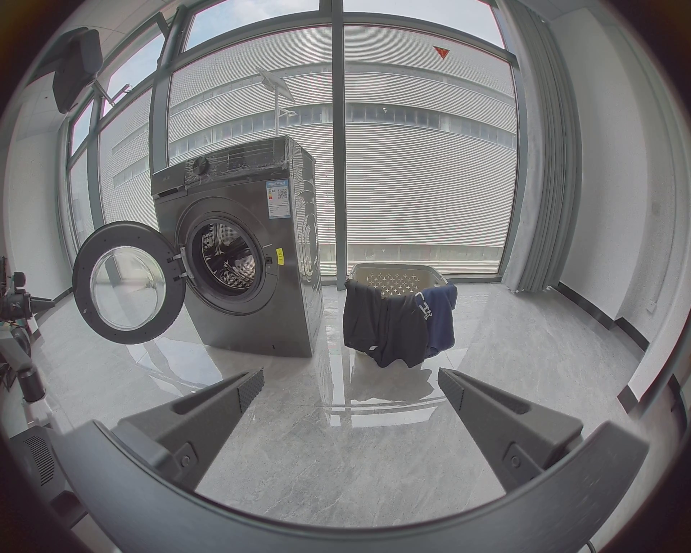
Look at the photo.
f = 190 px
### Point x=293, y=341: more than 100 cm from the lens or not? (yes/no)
No

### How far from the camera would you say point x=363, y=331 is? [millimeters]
Estimated at 649 mm.

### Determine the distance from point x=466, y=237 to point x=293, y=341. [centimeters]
About 146.5 cm, straight-line.

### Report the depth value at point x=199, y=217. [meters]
Looks like 0.525 m.

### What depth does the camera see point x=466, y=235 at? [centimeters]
Its depth is about 134.2 cm.

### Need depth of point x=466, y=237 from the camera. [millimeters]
It's roughly 1347 mm from the lens.

